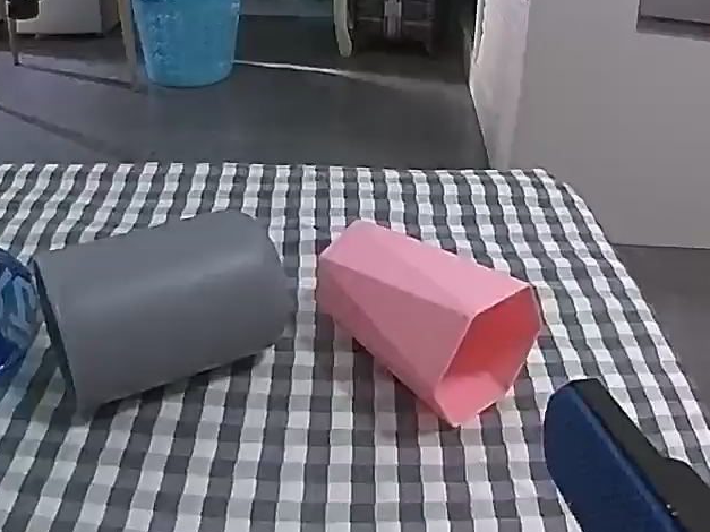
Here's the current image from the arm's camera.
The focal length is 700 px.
If a laser pointer held at the pink cup @ column 428, row 323 put its dot on the grey cup @ column 162, row 311, in which direction across the image was it shining, right or left?
Left.
If the pink cup @ column 428, row 323 and the grey cup @ column 162, row 311 were packed in a box in reverse order from how the photo shows them, which side would the pink cup @ column 428, row 323 be on, right or left?
Left.
